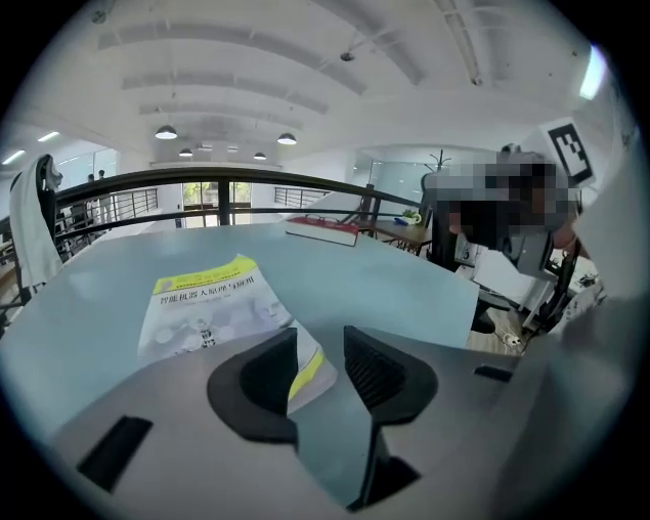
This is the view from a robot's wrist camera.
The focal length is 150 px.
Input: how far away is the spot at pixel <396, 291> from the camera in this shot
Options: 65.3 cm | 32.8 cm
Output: 32.8 cm
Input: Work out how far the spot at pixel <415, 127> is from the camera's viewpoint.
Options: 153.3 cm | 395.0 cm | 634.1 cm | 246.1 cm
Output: 246.1 cm
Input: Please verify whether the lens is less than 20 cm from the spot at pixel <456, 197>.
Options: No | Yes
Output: Yes
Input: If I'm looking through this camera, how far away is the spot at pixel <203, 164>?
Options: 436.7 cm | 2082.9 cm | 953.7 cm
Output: 436.7 cm
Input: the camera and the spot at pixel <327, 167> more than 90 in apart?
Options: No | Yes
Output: Yes
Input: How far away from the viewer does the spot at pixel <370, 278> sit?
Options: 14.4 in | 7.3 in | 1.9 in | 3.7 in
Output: 14.4 in
